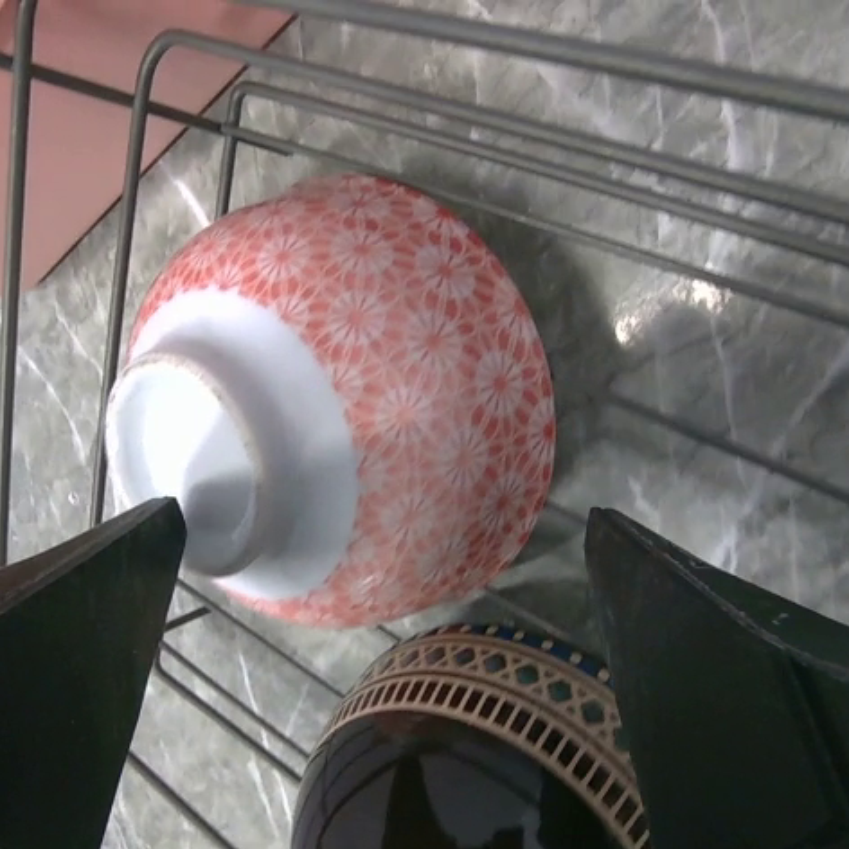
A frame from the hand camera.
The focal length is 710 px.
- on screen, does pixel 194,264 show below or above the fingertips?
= above
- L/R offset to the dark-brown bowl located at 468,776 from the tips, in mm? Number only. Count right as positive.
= +18
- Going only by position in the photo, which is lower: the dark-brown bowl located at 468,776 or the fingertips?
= the dark-brown bowl located at 468,776
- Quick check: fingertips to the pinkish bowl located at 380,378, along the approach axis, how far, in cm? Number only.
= 0.9
